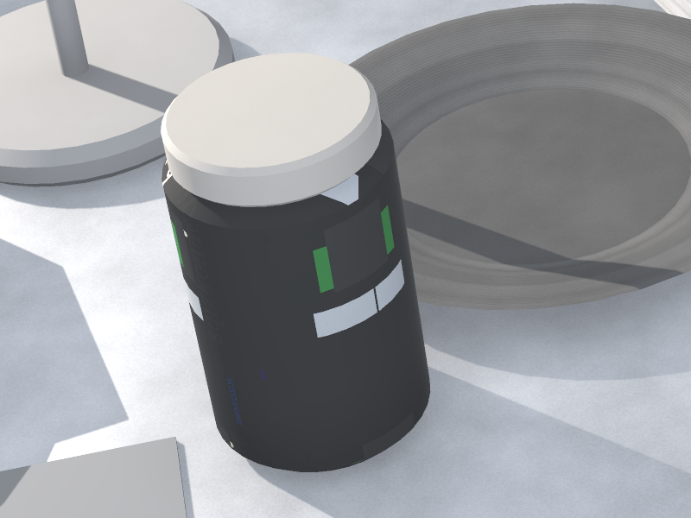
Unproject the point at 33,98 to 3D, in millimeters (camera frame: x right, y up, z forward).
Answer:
(-130, 67, 1012)

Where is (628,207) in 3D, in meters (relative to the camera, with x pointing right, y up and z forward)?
(0.106, 0.019, 0.917)

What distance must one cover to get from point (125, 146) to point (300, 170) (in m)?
0.241

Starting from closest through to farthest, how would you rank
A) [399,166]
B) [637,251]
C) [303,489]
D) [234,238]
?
[234,238]
[303,489]
[637,251]
[399,166]

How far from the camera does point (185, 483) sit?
83.2cm

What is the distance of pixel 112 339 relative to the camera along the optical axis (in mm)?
902

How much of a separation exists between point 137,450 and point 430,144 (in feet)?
0.648

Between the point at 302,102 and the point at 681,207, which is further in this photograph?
the point at 681,207

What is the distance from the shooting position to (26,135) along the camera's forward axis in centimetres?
99.0

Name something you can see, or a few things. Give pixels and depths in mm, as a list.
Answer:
- jar (296, 261): 767 mm

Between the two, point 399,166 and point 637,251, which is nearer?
point 637,251

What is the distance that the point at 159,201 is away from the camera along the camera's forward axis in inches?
38.23

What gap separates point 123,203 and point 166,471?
6.71 inches

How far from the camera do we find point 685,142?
946mm

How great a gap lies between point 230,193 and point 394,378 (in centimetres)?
9.6

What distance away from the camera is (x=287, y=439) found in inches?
31.96

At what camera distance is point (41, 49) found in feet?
3.424

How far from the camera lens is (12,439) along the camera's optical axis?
864mm
